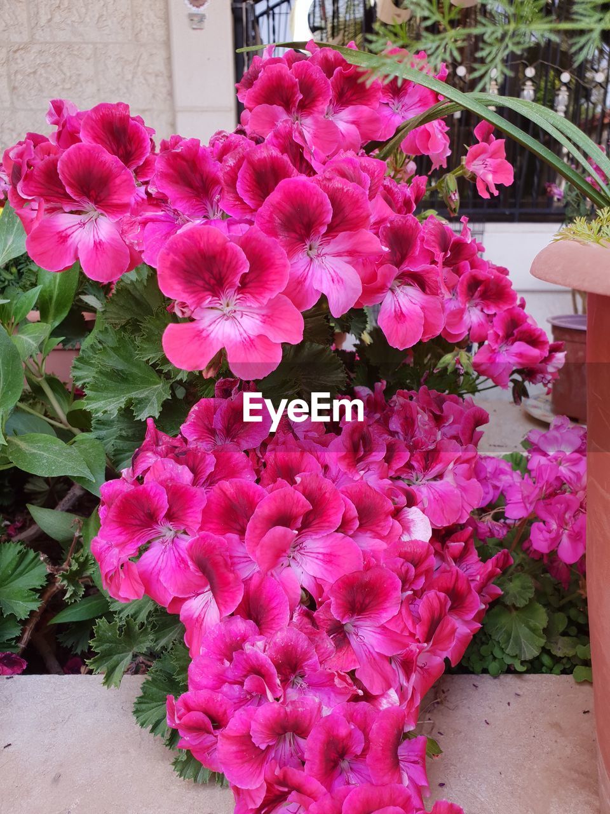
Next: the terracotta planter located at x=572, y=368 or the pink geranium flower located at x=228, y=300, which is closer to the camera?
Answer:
the pink geranium flower
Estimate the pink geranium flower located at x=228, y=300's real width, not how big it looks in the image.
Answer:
5.7cm
